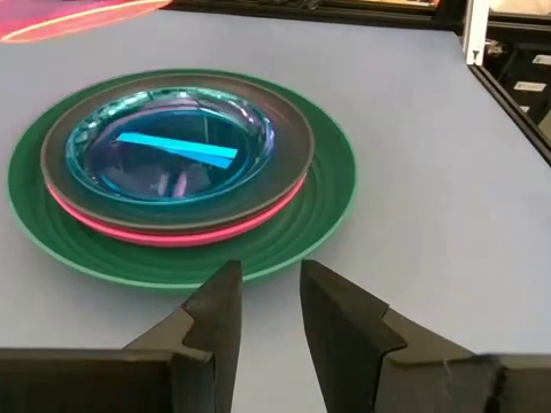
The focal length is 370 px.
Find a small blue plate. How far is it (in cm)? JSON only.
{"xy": [169, 146], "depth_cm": 29.2}
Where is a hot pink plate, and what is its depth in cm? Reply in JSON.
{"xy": [170, 239], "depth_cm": 21.8}
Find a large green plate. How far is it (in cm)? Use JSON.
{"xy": [309, 218], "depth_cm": 24.8}
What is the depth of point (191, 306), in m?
0.07
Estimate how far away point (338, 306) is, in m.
0.07
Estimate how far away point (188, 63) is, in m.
0.44
